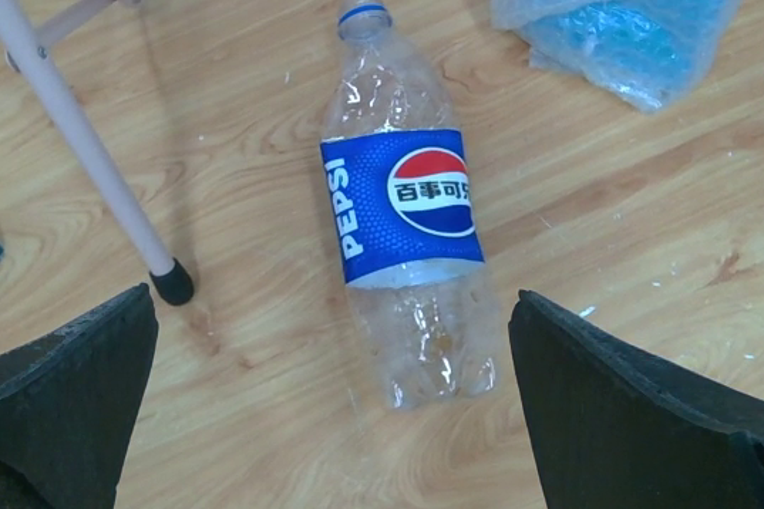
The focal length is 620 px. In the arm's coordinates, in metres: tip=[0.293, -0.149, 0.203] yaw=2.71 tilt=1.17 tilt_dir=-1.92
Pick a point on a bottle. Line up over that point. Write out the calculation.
Bottle: pixel (421, 299)
Going straight down, the gripper lands at: (388, 353)
Gap right in the image: about 0.016 m
Gap up in the image: about 0.025 m
Image right, in the arm's axes = (cos(yaw), sin(yaw)) = (cos(2.71), sin(2.71)) = (-0.908, 0.418)
Image up, in the arm's axes = (-sin(yaw), cos(yaw)) = (-0.418, -0.908)
Move = gap right * image right + gap up * image up = 0.016 * (-0.908, 0.418) + 0.025 * (-0.418, -0.908) = (-0.025, -0.016) m
Goal = tip + move = (0.293, -0.149) + (-0.025, -0.016) = (0.268, -0.165) m
Length of the move = sqrt((-0.025)^2 + (-0.016)^2) = 0.030 m
Lined up before the move (within 0.02 m)? 0.030 >= 0.02, so no
